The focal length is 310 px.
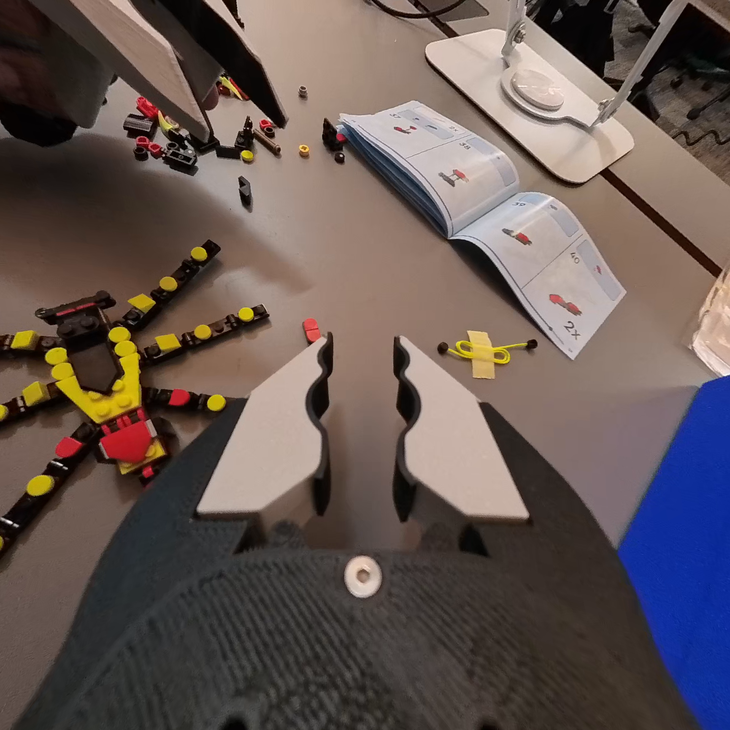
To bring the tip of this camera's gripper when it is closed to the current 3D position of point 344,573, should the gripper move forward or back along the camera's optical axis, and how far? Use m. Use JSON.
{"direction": "back", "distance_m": 0.102}

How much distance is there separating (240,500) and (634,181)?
468mm

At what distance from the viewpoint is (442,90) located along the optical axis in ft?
1.029

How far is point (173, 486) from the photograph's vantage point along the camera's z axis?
68 mm

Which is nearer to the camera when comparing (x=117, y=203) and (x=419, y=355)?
(x=419, y=355)

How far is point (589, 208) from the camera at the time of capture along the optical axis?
0.965 feet

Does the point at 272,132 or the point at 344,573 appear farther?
the point at 272,132

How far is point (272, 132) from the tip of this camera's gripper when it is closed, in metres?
0.197

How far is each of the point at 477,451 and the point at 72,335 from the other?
0.172m

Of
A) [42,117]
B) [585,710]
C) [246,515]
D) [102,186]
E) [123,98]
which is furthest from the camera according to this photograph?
[123,98]

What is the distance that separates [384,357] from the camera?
0.191m

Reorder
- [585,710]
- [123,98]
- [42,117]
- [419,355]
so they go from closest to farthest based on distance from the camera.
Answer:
1. [585,710]
2. [419,355]
3. [42,117]
4. [123,98]

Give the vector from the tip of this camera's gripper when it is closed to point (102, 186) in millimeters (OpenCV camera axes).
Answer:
(-164, -97, 38)

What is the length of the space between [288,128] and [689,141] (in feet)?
10.066

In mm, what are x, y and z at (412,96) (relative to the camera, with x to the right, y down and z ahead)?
(47, -262, 299)

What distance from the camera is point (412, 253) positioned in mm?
226

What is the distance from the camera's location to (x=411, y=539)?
0.156 m

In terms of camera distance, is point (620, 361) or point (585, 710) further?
point (620, 361)

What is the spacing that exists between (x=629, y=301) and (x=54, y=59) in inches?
14.87

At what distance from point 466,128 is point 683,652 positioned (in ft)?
1.266

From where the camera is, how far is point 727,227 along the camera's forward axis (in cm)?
33.5

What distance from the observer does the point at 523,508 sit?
0.210ft

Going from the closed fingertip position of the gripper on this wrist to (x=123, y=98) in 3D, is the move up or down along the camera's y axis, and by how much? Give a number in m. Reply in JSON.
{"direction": "up", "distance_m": 0.177}

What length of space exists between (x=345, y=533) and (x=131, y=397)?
117mm

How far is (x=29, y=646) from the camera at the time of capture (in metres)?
0.114

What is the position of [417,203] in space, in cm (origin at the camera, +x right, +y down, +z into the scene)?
(4.1, -12.6, 23.9)

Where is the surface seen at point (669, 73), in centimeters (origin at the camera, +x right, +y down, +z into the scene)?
(225.1, -215.2, 226.2)
